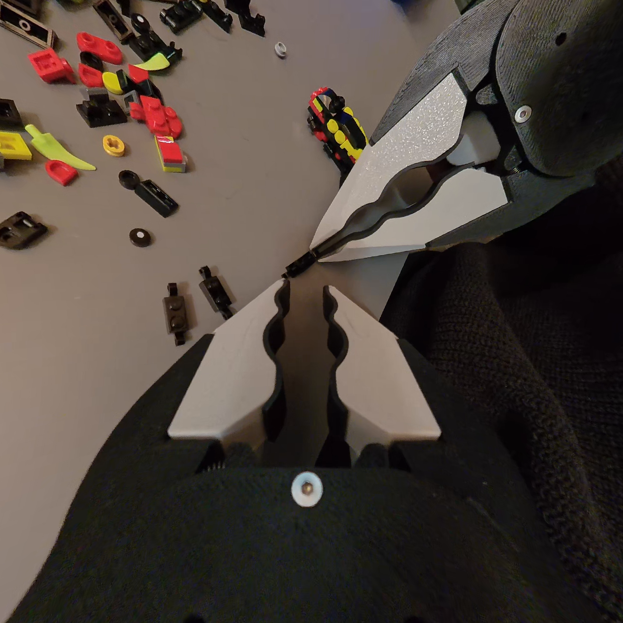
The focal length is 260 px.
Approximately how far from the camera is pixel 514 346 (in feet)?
0.457

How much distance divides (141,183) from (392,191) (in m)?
0.199

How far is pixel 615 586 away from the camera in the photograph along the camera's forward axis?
93mm

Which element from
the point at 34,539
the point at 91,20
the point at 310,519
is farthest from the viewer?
the point at 91,20

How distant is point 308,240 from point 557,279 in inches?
7.91

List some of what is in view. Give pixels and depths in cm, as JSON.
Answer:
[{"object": "grey tabletop", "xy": [236, 219], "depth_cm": 14.7}]

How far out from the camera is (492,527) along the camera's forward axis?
0.151ft

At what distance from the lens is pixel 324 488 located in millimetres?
51

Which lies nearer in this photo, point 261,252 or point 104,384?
point 104,384

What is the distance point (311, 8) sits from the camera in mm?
209

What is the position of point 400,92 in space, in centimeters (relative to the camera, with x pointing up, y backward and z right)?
(9.9, -11.8, 4.0)

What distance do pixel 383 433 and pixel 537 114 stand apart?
5.57 inches

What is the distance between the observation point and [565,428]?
0.374 ft

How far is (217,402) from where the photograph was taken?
0.234 feet

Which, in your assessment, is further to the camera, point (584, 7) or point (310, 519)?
point (584, 7)

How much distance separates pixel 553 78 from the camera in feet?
0.336

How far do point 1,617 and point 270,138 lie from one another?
235mm

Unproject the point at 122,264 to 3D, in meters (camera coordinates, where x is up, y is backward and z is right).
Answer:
(0.020, -0.113, -0.082)
